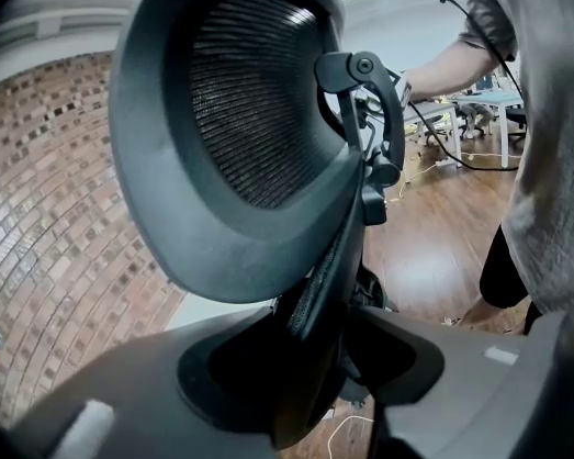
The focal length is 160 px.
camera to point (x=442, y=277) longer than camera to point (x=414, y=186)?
No

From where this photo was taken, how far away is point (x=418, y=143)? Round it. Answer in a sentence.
Point (x=418, y=143) appears at a camera distance of 7 ft.

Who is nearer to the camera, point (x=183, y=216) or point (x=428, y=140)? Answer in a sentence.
The nearer to the camera, of point (x=183, y=216) and point (x=428, y=140), is point (x=183, y=216).

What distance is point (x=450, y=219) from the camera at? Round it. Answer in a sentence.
From the viewpoint of this photo, point (x=450, y=219) is 3 ft away.

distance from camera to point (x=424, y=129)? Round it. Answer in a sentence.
The camera's distance to point (x=424, y=129) comes out to 6 ft.

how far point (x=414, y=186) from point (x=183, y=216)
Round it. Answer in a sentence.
distance from point (x=414, y=186) to point (x=183, y=216) is roughly 7 ft

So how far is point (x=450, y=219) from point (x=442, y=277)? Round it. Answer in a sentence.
As the crow flies, point (x=450, y=219) to point (x=442, y=277) is 2 ft.

